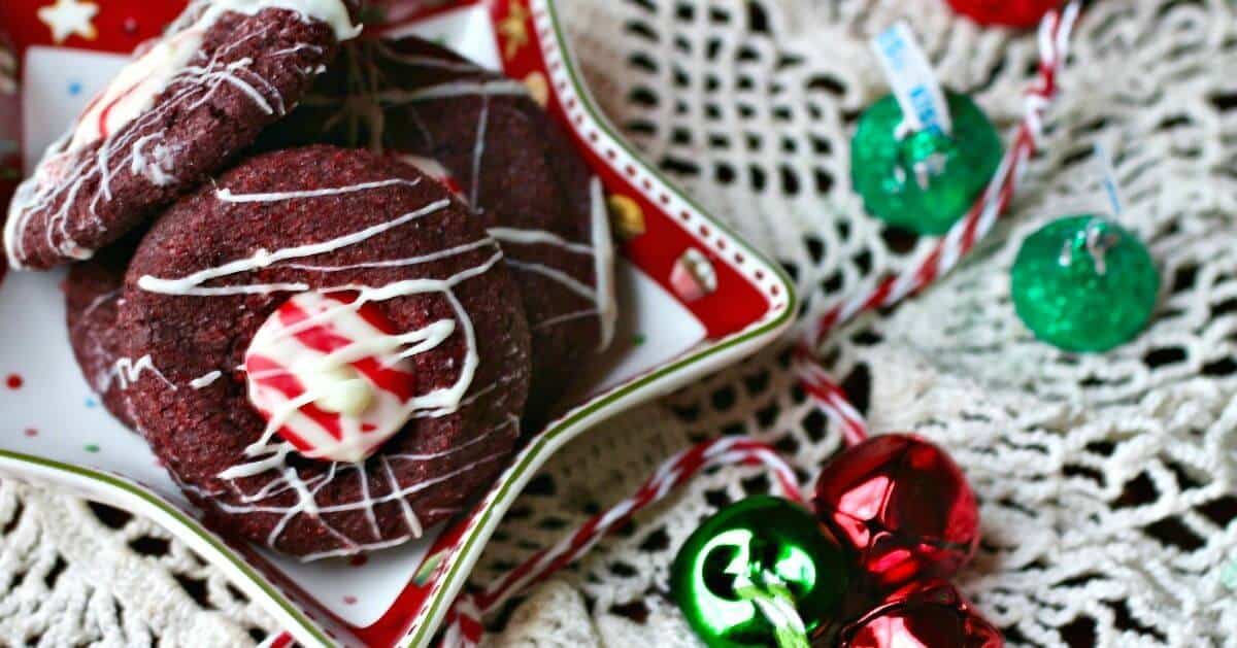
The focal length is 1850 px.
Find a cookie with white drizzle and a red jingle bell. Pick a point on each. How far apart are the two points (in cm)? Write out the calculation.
Cookie with white drizzle: pixel (328, 350), depth: about 26.2 cm
Red jingle bell: pixel (899, 510), depth: about 27.8 cm
Difference across the image: about 8.7 cm
Depth difference = 27.8 - 26.2 = 1.6 cm
Straight-line distance = sqrt(difference across the image^2 + depth difference^2) = sqrt(8.7^2 + 1.6^2) = 8.8 cm
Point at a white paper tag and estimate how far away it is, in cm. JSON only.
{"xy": [911, 79], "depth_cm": 31.8}
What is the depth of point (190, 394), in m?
0.265
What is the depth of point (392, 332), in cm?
26.6
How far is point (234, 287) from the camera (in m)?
0.264
